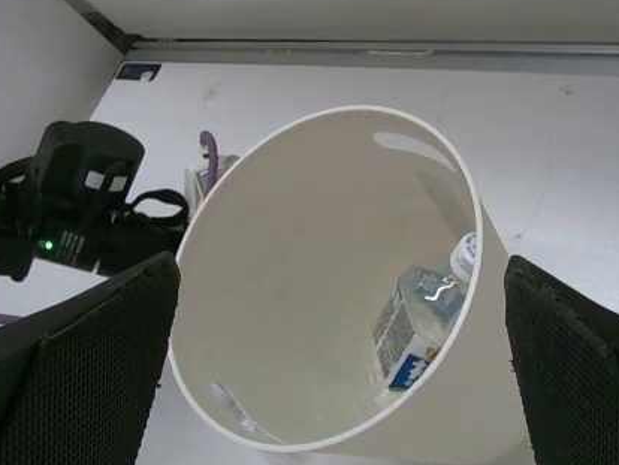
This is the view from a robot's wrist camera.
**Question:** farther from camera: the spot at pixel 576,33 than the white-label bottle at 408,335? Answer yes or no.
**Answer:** Yes.

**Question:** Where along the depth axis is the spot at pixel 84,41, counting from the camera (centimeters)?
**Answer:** 105.0 centimeters.

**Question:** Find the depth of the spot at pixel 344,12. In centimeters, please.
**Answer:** 70.8 centimeters.

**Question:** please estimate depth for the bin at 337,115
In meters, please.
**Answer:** 0.349 meters.

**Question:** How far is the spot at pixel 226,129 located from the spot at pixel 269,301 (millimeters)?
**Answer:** 434 millimeters.

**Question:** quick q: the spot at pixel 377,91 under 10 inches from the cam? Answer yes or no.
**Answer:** No.

